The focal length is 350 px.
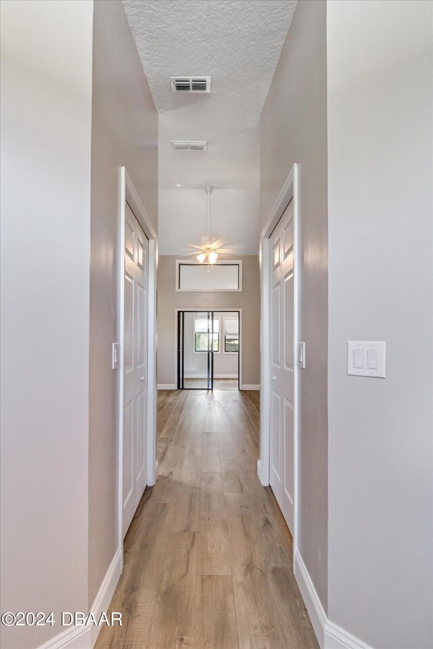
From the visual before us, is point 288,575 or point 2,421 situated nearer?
point 2,421

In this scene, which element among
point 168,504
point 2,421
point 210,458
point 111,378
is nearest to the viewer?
point 2,421

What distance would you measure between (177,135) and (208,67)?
3.79 ft

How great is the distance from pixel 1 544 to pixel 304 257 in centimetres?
166

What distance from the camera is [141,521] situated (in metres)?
2.32

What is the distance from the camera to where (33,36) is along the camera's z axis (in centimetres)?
129

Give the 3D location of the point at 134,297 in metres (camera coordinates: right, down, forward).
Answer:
(-0.54, -0.18, 2.35)

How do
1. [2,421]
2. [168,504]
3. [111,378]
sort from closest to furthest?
[2,421], [111,378], [168,504]

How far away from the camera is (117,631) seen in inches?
57.4

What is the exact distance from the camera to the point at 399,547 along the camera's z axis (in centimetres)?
125

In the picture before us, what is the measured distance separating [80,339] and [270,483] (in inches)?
84.1

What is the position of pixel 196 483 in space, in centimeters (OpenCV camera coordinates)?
(-17, 132, 292)

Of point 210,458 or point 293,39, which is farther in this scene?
point 210,458

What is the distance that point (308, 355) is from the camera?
164 centimetres

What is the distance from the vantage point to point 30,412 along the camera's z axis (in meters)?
1.24

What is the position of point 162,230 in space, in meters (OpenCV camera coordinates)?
(-1.16, -1.99, 7.49)

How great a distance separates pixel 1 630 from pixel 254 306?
7.63 m

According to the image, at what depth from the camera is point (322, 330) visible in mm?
1463

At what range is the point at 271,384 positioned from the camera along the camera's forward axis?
2.78 metres

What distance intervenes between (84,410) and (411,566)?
1.31 metres

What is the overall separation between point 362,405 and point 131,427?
148 cm

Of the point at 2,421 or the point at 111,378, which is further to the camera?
the point at 111,378

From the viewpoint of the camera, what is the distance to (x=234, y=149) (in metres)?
3.93
